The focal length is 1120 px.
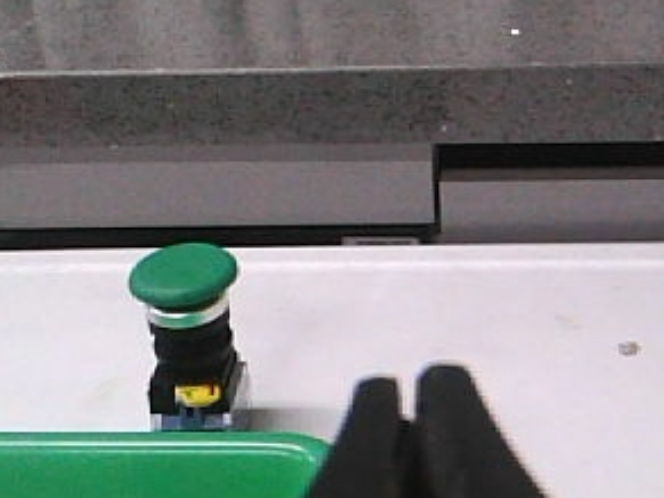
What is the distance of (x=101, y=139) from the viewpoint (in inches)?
21.70

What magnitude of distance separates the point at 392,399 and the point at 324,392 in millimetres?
360

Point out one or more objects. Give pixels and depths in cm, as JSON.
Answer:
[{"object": "green button", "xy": [187, 335], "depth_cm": 40.2}]

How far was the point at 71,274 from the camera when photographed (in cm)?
56.8

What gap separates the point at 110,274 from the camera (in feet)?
1.85

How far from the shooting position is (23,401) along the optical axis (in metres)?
0.48

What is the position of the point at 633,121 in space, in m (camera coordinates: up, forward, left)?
(0.059, 0.510, -0.140)

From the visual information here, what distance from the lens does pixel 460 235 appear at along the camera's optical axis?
57.0cm

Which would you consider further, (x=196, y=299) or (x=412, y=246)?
(x=412, y=246)

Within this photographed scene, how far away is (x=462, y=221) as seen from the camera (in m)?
0.57

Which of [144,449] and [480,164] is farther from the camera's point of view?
[480,164]

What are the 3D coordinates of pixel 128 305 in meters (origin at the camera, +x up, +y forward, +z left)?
(-0.026, 0.538, 0.095)

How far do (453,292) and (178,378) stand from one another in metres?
0.16

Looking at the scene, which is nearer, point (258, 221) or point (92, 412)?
point (92, 412)

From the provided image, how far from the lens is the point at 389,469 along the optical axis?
93 millimetres

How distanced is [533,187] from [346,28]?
5.01 inches

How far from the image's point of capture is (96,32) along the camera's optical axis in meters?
0.59

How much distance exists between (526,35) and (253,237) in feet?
0.57
